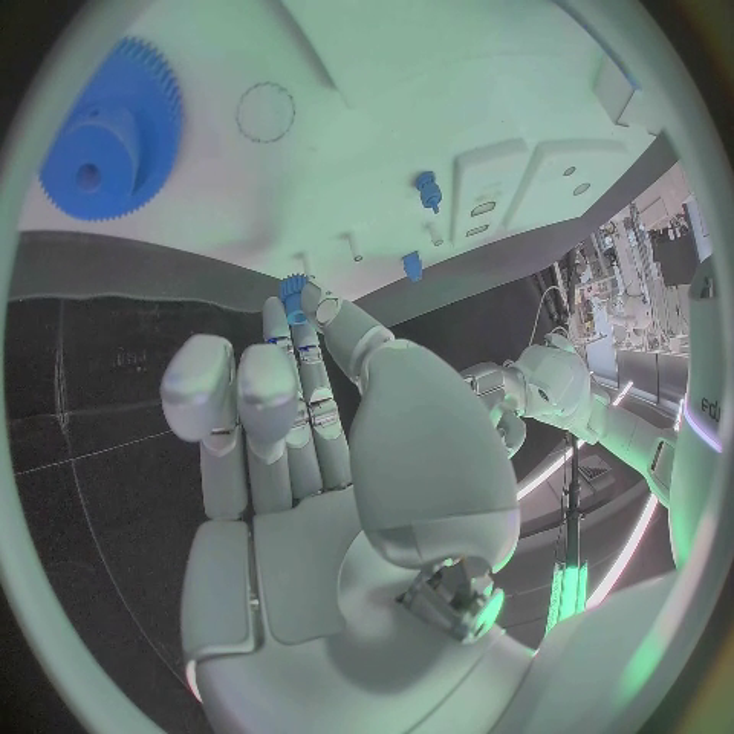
Give the 3D distance separating the point at 286,199 and the point at 459,222. Answer: 5.8 in
Estimate the camera's range to the point at 376,136. Answer: 3.1 in
What's the z-distance of the point at 415,233 from the camera? Answer: 7.1 in
Give the range difference of the point at 500,274 relative to the point at 286,199. Answer: 11.9 in
How far off is the point at 324,196 from whoever took this picture? Answer: 4.3 in
Tell me how far into the scene the point at 519,468 sits, measured from the camera. Answer: 40.0 in
